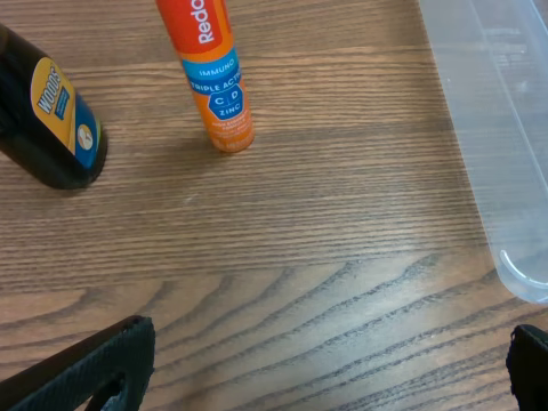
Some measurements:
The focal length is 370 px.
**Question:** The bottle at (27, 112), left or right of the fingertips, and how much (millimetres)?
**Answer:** That's 135 millimetres left.

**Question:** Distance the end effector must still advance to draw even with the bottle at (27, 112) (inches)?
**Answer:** 3.7 inches from the fingertips.

